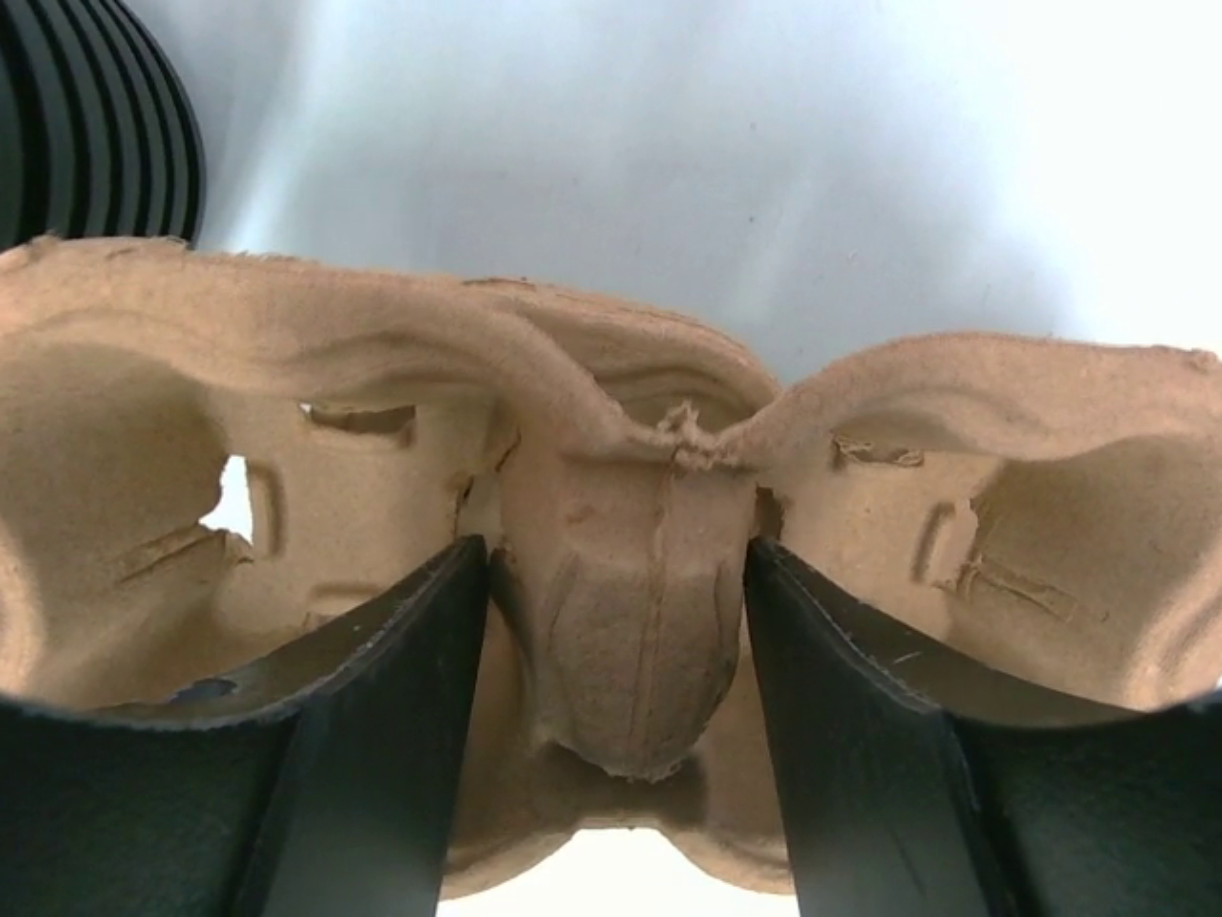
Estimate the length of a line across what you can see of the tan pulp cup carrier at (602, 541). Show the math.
Physical size ≈ 9.0 cm
Opposite edges: (571, 833), (628, 303)
Apparent size = √((628 − 571)² + (833 − 303)²) = 533 px
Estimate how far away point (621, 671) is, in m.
0.11
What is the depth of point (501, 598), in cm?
13.2
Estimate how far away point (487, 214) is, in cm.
18.7
